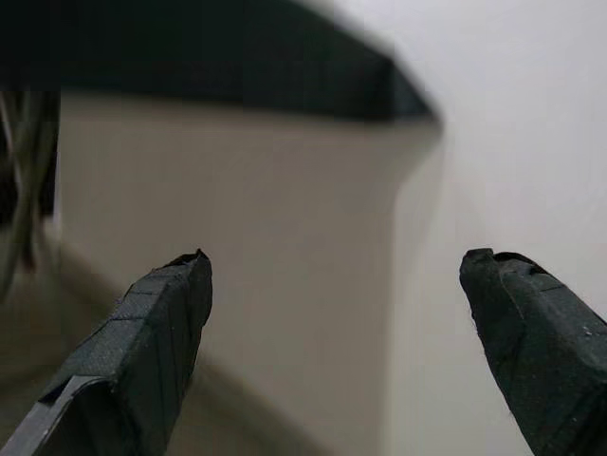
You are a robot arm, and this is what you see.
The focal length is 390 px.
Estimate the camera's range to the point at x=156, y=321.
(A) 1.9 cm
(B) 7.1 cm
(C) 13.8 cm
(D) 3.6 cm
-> (B) 7.1 cm
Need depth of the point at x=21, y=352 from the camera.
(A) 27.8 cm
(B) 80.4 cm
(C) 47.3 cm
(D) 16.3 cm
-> (B) 80.4 cm
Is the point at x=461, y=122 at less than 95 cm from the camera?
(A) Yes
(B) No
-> (A) Yes
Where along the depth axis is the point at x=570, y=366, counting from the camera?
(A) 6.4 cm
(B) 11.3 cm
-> (A) 6.4 cm
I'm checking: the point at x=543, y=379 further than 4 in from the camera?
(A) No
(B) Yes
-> (A) No
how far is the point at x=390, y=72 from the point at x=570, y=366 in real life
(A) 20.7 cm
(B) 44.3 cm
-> (B) 44.3 cm
